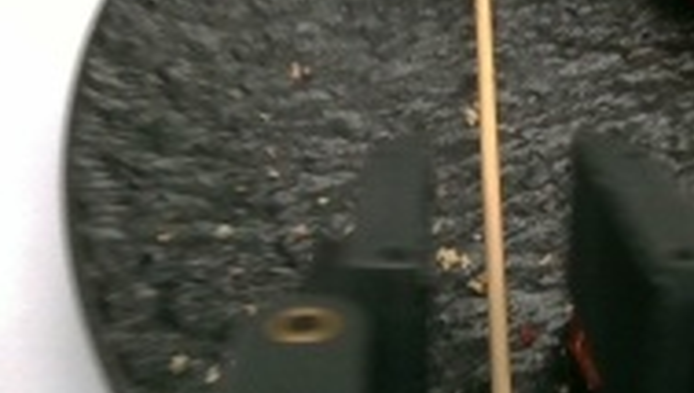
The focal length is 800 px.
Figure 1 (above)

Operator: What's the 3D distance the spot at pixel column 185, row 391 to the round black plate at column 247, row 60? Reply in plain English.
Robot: In the real scene, the spot at pixel column 185, row 391 and the round black plate at column 247, row 60 are separated by 6.2 centimeters, point to point.
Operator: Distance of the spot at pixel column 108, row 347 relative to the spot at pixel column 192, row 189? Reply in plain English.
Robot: The spot at pixel column 108, row 347 lies at a distance from the spot at pixel column 192, row 189 of about 2.9 centimeters.
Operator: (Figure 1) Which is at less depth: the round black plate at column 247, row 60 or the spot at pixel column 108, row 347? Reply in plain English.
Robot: Depth-wise, of the round black plate at column 247, row 60 and the spot at pixel column 108, row 347, the nearer is the spot at pixel column 108, row 347.
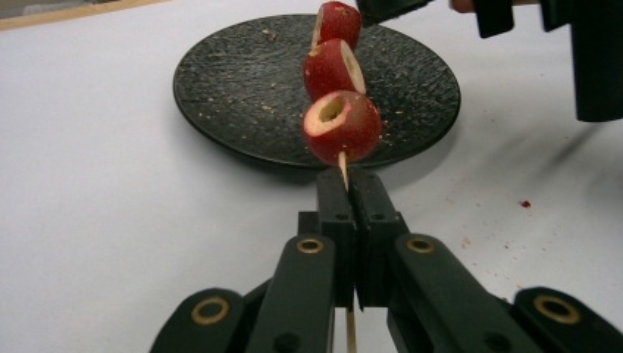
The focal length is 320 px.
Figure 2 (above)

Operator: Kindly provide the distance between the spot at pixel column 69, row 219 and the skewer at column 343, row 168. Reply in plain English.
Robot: Measured in 3D, the distance from the spot at pixel column 69, row 219 to the skewer at column 343, row 168 is 15.2 centimeters.
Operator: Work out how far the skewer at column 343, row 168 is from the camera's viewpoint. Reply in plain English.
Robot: From where the picture was taken, the skewer at column 343, row 168 is about 11.1 centimeters away.
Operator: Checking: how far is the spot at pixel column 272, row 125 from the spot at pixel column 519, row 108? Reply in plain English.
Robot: A string stretched from the spot at pixel column 272, row 125 to the spot at pixel column 519, row 108 would measure 20.3 centimeters.
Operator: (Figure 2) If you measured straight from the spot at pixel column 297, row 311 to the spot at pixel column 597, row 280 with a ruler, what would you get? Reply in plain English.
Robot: The distance of the spot at pixel column 297, row 311 from the spot at pixel column 597, row 280 is about 18.2 centimeters.
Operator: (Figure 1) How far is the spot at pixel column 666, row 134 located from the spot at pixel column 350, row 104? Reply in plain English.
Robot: The segment joining the spot at pixel column 666, row 134 and the spot at pixel column 350, row 104 has a length of 6.0 centimeters.
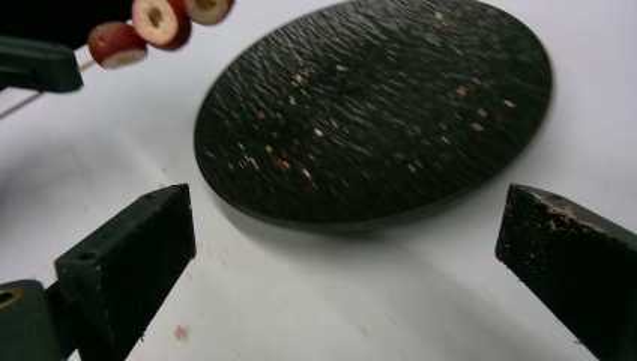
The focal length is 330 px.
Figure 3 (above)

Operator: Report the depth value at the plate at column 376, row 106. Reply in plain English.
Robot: The plate at column 376, row 106 is at a depth of 19.9 centimeters.
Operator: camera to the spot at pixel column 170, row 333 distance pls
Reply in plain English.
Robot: The spot at pixel column 170, row 333 has a depth from the camera of 15.2 centimeters.
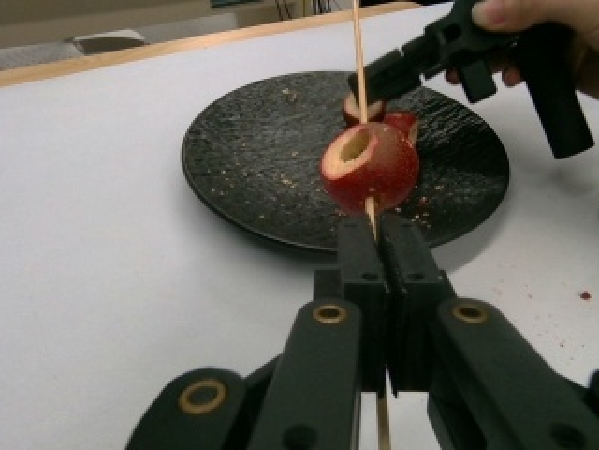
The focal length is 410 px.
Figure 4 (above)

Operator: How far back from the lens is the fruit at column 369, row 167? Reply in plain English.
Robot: In this image, the depth of the fruit at column 369, row 167 is roughly 14.0 centimeters.
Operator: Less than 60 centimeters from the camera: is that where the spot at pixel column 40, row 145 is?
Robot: Yes.
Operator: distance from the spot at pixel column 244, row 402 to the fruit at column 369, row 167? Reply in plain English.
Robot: The 3D distance between the spot at pixel column 244, row 402 and the fruit at column 369, row 167 comes to 9.9 centimeters.
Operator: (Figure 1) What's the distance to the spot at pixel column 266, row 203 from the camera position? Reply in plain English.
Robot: The camera is separated from the spot at pixel column 266, row 203 by 13.5 centimeters.
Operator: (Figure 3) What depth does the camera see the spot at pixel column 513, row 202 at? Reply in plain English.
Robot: The distance between the camera and the spot at pixel column 513, row 202 comes out to 8.3 centimeters.
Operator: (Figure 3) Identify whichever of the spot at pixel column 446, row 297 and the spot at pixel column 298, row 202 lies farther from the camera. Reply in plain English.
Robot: Comparing the spot at pixel column 298, row 202 and the spot at pixel column 446, row 297, the more distant object is the spot at pixel column 298, row 202.
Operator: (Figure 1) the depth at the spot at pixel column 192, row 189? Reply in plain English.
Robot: Seen from the camera, the spot at pixel column 192, row 189 lies at a depth of 13.2 centimeters.
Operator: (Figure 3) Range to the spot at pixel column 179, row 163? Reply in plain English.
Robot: The z-distance from the camera to the spot at pixel column 179, row 163 is 23.2 centimeters.
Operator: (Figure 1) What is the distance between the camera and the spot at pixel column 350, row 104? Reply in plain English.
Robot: Seen from the camera, the spot at pixel column 350, row 104 lies at a depth of 14.8 centimeters.
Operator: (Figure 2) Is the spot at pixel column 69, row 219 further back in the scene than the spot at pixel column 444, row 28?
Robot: No.
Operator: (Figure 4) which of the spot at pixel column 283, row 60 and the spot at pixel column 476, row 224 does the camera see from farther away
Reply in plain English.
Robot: Measured from the camera, the farther of the spot at pixel column 283, row 60 and the spot at pixel column 476, row 224 is the spot at pixel column 283, row 60.
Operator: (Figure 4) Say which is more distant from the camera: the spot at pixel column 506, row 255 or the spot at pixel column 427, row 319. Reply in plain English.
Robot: Of the spot at pixel column 506, row 255 and the spot at pixel column 427, row 319, the camera is farther from the spot at pixel column 506, row 255.
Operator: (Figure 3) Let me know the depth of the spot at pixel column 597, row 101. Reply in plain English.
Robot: From where the picture was taken, the spot at pixel column 597, row 101 is about 17.1 centimeters away.
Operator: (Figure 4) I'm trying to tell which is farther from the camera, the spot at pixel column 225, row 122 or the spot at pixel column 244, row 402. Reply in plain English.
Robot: Comparing how far the spot at pixel column 225, row 122 and the spot at pixel column 244, row 402 are from the camera, the farther is the spot at pixel column 225, row 122.
